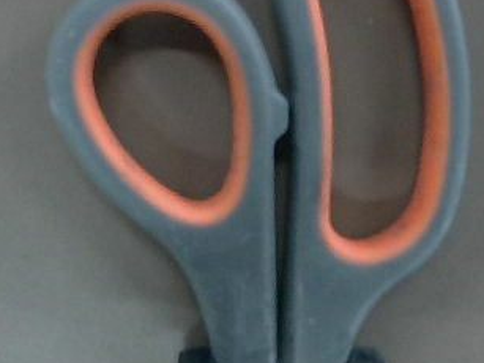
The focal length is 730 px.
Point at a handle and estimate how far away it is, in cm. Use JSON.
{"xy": [341, 273], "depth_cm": 14.4}
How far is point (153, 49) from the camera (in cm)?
14.1
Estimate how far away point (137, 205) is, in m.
0.141
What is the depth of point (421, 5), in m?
0.141
